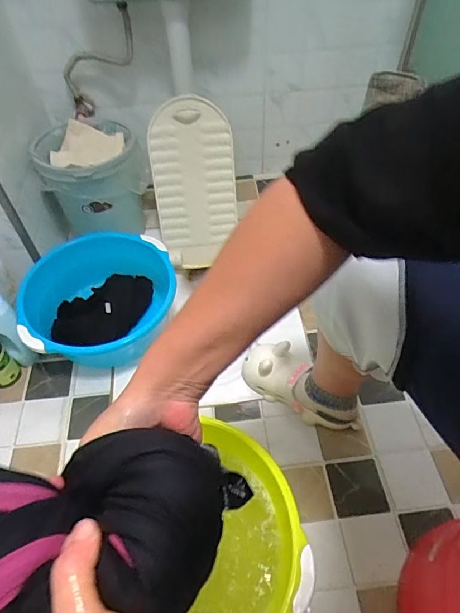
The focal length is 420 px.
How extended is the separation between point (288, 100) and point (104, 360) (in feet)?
3.037

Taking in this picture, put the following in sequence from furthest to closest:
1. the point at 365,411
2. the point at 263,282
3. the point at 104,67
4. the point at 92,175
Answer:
the point at 104,67
the point at 92,175
the point at 365,411
the point at 263,282

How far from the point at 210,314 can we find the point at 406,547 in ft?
2.066

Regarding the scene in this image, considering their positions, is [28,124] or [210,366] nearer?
[210,366]

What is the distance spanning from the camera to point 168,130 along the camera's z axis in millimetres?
1061

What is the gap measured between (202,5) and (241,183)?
51.2 centimetres

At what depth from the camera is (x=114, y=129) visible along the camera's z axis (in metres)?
1.094

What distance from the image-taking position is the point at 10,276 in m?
0.987

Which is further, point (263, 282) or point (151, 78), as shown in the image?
point (151, 78)

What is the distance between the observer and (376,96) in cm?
103.1

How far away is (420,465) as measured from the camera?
2.536 ft

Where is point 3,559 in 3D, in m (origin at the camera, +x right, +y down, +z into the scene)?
(-0.111, 0.123, 0.205)

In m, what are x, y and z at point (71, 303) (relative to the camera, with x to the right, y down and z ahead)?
(-0.399, -0.008, 1.061)

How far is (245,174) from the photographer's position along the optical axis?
139.4cm

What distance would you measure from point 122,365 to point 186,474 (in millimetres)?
729

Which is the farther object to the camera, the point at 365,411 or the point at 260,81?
the point at 260,81

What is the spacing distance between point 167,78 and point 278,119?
35.8 centimetres

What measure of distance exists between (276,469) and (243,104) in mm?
1042

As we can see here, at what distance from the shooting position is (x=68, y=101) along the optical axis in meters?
1.188

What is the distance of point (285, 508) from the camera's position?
623 millimetres

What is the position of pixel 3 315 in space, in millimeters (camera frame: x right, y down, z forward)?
(-461, 19, 854)

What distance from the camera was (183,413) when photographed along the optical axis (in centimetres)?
33.6

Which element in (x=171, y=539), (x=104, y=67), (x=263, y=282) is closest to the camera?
(x=171, y=539)
